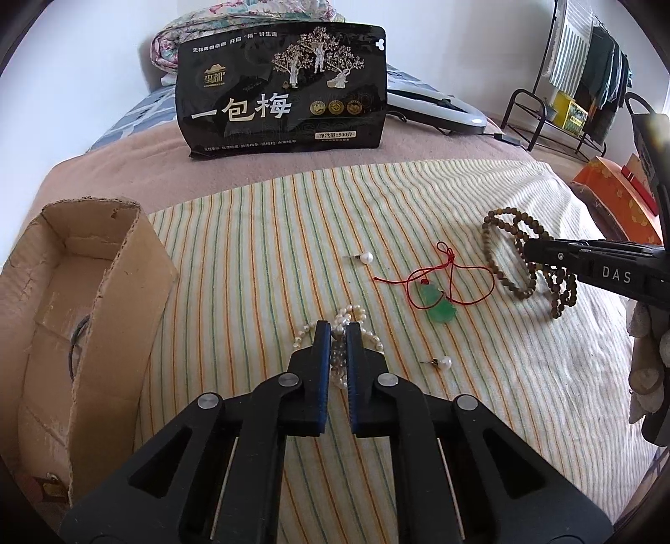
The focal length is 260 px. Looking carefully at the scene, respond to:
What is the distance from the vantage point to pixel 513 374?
12.9 cm

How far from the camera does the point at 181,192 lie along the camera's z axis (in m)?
0.217

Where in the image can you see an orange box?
(611, 196)

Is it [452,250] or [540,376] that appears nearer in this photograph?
[540,376]

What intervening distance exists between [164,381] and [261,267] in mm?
98

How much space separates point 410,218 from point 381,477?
0.613 feet

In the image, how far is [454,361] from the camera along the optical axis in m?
0.136

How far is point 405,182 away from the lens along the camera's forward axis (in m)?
0.238

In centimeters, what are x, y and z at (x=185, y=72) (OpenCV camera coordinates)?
(-16.4, -20.9, 18.6)

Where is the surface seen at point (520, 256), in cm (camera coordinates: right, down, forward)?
(16.7, -0.7, 19.1)

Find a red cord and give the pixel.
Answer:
(425, 304)

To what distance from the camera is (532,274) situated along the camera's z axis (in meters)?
0.172

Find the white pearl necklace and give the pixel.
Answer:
(350, 312)

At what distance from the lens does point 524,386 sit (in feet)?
0.404

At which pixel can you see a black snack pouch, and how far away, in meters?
(284,92), 0.229 meters

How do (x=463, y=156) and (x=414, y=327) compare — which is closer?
(x=414, y=327)

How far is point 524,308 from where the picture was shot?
0.521 ft

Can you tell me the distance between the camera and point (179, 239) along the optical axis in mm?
179

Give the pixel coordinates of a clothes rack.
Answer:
[542,117]

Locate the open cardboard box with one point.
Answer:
(84,293)

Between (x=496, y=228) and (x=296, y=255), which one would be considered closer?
(x=296, y=255)

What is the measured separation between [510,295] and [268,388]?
182mm

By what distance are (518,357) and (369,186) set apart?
189 millimetres
